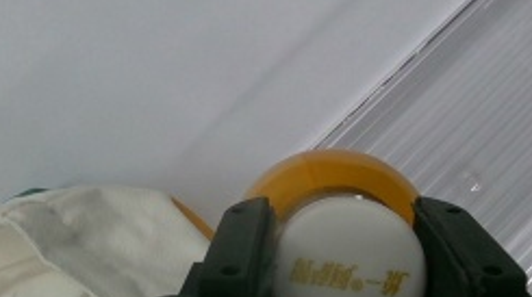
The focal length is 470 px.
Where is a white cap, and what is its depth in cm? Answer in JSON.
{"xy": [350, 269], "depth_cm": 9.1}
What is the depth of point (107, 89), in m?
0.269
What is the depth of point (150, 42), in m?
0.271
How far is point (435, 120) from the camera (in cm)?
28.5
